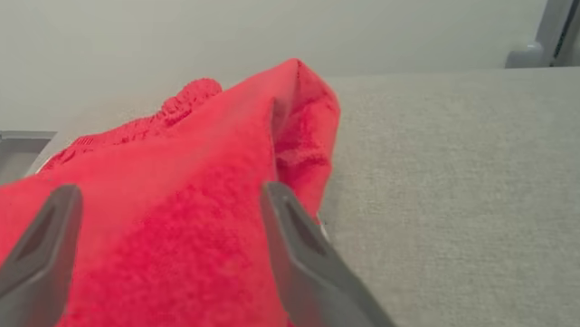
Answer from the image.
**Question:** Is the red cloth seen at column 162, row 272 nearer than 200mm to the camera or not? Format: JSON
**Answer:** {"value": true}

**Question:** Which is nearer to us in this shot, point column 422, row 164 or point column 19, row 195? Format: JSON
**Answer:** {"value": "point column 19, row 195"}

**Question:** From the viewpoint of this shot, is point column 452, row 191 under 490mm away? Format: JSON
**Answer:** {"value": true}

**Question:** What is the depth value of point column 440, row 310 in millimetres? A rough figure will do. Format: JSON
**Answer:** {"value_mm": 221}

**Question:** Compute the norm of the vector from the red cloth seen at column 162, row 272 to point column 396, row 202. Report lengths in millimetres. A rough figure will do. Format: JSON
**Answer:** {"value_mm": 169}

